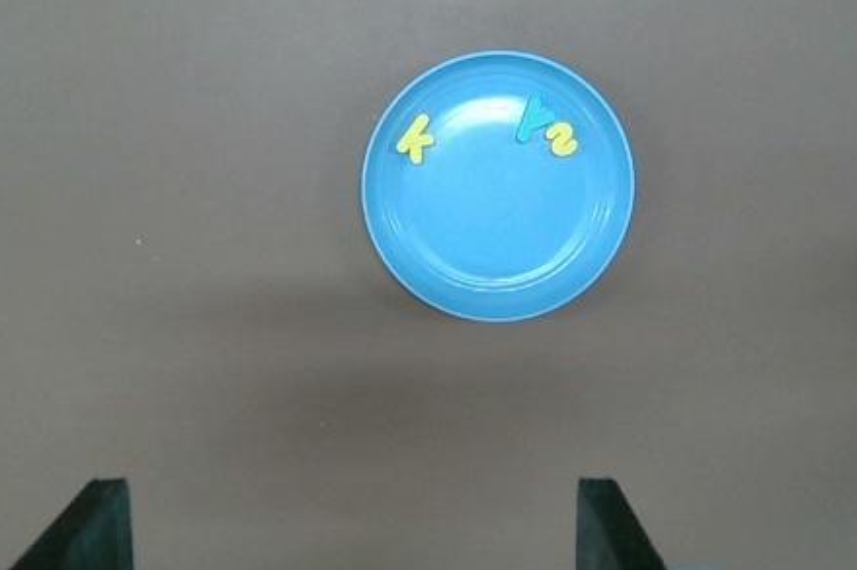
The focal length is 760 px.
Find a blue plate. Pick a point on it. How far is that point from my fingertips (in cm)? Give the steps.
Where the fingertips would meet: at (356, 495), depth ≈ 16.4 cm
Blue plate: at (500, 182), depth ≈ 56.3 cm
Ahead = object depth - fingertip depth = 56.3 - 16.4 = 39.9 cm
Right of the fingertips ≈ 8.2 cm
Down from the fingertips ≈ -8.2 cm
Straight-line distance = sqrt(ahead^2 + right^2 + down^2) = sqrt(39.9^2 + 8.2^2 + (-8.2)^2) = 41.6 cm
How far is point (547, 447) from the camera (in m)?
0.593
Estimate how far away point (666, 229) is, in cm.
57.3
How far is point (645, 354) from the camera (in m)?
0.584
